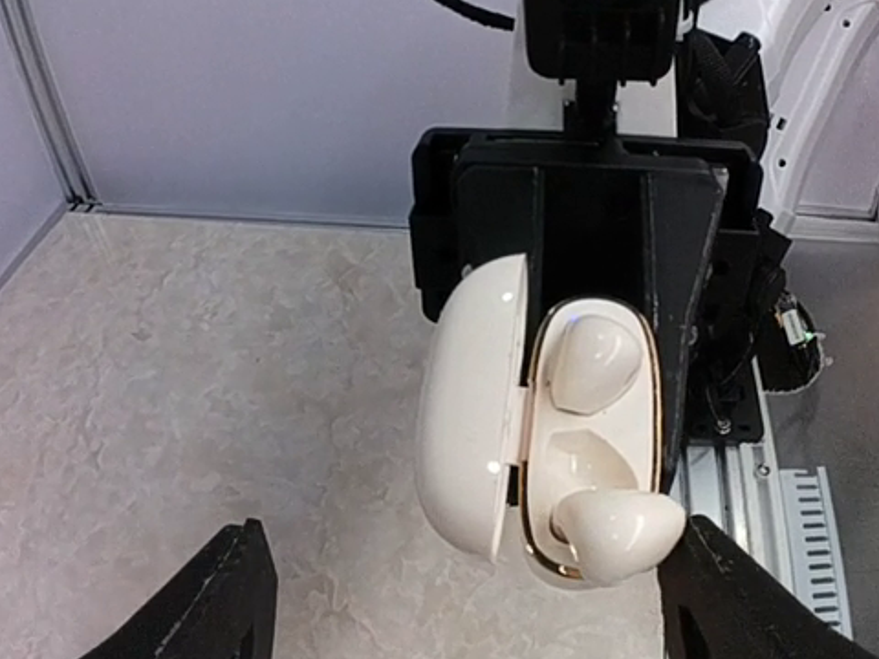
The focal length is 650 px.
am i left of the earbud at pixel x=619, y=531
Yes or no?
yes
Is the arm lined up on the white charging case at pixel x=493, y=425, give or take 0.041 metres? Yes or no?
yes
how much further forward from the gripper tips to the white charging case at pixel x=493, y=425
About 13 millimetres along the axis.
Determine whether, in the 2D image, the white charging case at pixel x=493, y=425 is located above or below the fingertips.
The white charging case at pixel x=493, y=425 appears above the fingertips in the 2D image.
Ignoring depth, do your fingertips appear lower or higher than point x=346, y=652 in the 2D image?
The fingertips are higher in the 2D image.
